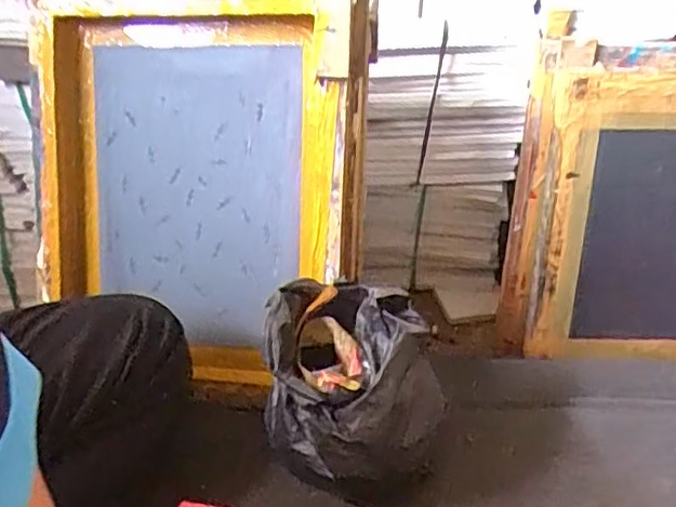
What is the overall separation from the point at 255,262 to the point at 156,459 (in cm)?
23.2

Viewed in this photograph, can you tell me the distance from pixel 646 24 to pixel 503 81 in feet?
0.652

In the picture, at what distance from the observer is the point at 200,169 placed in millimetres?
746

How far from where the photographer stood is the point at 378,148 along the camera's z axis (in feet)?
3.398

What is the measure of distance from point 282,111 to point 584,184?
40.0cm

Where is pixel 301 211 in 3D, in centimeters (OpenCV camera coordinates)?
(-4.0, -4.5, 72.4)

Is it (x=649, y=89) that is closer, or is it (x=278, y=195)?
(x=278, y=195)

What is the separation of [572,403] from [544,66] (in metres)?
0.422

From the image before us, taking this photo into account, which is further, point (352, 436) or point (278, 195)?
point (278, 195)

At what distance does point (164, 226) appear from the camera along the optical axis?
762mm

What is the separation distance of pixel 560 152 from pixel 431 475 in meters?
0.449

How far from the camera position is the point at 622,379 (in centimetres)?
82.9

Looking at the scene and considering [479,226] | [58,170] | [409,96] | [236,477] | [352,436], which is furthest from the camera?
[479,226]

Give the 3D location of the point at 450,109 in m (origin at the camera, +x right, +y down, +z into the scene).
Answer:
(0.166, -0.212, 0.997)

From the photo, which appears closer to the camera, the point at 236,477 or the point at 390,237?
the point at 236,477

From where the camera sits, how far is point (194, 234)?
759mm

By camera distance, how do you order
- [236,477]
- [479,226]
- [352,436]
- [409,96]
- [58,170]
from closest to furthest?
[352,436]
[236,477]
[58,170]
[409,96]
[479,226]

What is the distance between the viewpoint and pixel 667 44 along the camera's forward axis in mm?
817

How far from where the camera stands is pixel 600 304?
107.4cm

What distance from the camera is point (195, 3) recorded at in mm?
674

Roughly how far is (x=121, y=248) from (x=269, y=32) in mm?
298

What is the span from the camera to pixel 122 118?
74.6cm

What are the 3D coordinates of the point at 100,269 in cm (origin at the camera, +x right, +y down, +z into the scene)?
(-27.1, 1.8, 76.5)
